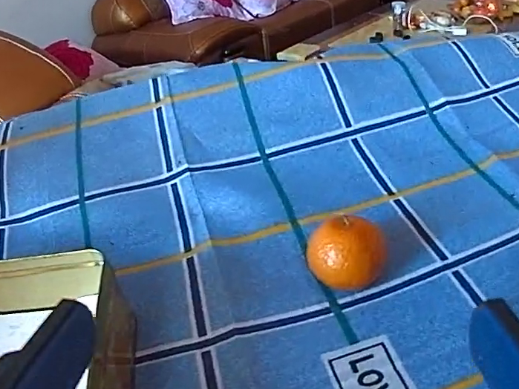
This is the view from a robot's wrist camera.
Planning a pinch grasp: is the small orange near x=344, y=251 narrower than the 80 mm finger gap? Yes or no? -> yes
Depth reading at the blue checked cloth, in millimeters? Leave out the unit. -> 361
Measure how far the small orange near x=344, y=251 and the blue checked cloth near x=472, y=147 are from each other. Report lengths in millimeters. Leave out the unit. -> 183
